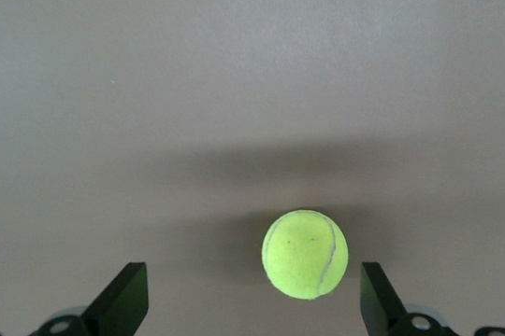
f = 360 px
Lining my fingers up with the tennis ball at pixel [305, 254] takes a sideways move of 3cm right.
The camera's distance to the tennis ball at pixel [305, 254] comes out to 26cm.
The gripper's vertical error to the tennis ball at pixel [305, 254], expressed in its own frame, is 3cm down.
